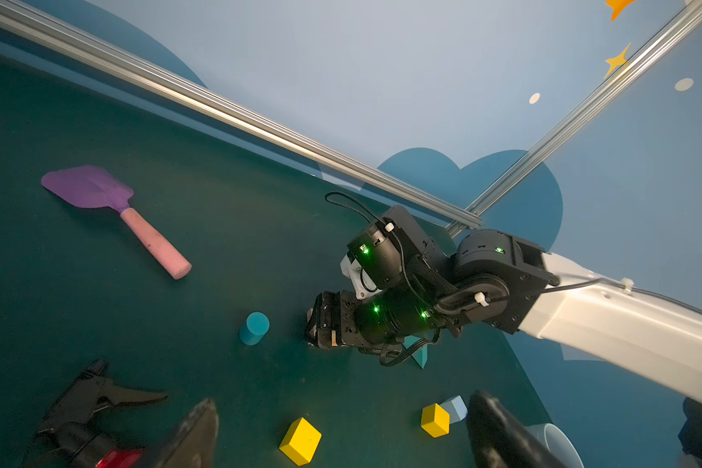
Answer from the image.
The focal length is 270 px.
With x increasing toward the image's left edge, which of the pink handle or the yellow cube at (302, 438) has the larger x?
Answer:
the pink handle
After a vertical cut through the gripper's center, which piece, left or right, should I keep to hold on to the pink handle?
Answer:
left
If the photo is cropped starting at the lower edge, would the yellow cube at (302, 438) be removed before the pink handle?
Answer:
yes
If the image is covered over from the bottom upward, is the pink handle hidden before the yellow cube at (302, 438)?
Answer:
no
